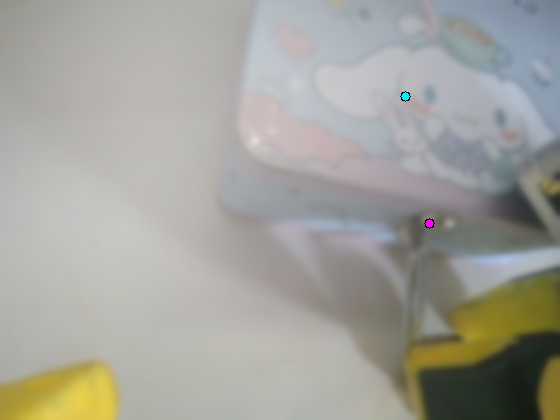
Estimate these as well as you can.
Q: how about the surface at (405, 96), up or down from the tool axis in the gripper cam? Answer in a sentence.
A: To point straight at the surface at (405, 96), the robot's hand shifts in its camera picture up.
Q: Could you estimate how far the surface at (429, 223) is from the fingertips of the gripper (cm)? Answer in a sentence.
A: The surface at (429, 223) is located 9.8 centimetres from the end effector's fingertips.
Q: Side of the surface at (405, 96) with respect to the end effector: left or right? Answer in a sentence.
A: With respect to the fingers, the surface at (405, 96) is located on the right.
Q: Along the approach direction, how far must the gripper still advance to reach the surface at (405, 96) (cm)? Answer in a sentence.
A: The approach-axis offset between the TCP and the surface at (405, 96) is 9.9 centimetres.
